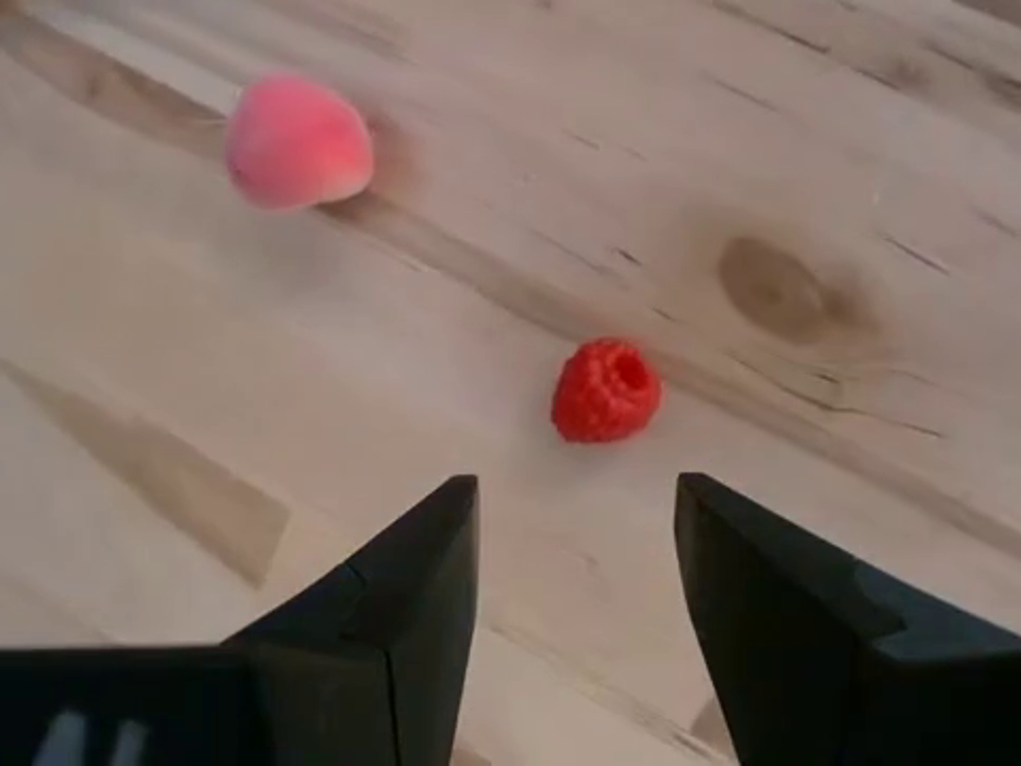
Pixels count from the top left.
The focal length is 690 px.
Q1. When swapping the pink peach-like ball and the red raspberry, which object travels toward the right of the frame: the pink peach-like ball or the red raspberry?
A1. The pink peach-like ball.

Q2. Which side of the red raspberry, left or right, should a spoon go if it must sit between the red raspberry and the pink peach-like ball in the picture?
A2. Left.

